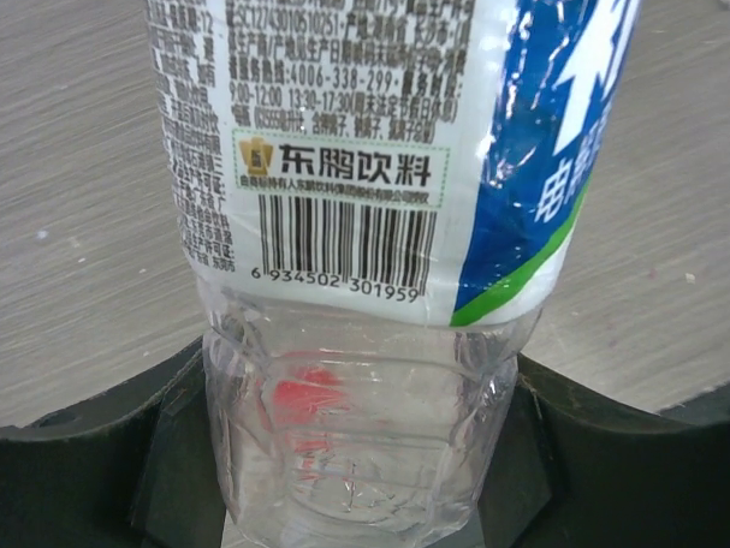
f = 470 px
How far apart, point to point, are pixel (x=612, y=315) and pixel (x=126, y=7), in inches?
20.7
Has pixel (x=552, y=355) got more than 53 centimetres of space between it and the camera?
No.
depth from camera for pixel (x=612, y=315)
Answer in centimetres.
41.7
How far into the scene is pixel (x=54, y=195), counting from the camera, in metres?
0.420
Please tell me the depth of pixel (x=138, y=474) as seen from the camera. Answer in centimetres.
7.3
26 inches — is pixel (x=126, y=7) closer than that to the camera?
Yes.
